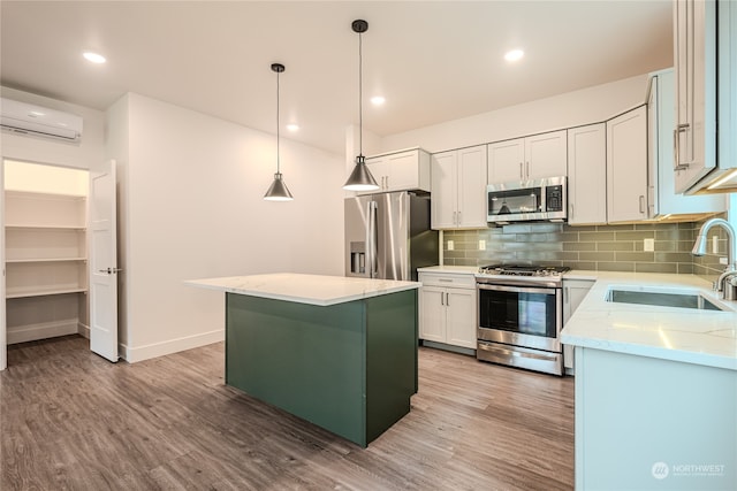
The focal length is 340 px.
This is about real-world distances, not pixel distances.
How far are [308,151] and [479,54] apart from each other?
123 inches

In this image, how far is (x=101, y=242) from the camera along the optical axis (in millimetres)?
3688

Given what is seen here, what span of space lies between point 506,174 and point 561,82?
97cm

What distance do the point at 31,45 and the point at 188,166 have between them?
1.52 metres

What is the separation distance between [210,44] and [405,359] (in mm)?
2819

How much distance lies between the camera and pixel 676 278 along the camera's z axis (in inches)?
107

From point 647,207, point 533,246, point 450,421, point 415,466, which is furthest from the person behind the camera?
point 533,246

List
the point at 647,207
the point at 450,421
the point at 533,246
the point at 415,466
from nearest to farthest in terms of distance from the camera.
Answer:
the point at 415,466 < the point at 450,421 < the point at 647,207 < the point at 533,246

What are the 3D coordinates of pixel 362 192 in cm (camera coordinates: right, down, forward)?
(-8, -69, 445)

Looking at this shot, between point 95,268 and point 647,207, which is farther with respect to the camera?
point 95,268

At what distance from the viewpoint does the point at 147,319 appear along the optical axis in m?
3.57

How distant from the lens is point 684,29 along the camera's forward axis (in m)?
1.27

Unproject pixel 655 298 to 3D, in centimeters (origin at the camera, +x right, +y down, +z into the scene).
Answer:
(197, 36, 234)

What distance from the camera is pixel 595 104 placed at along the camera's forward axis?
3.39 m

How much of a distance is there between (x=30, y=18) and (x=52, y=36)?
0.61ft

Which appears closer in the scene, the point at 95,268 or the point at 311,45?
the point at 311,45

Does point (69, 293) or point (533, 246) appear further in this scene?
point (69, 293)

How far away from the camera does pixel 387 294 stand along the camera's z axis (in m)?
2.22

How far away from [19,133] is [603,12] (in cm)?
512

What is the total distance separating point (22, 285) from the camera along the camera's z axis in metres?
4.25

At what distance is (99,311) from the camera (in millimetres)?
3701

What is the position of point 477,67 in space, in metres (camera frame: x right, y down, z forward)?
(0.96, -1.57, 3.01)

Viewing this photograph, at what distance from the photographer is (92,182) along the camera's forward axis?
386 cm
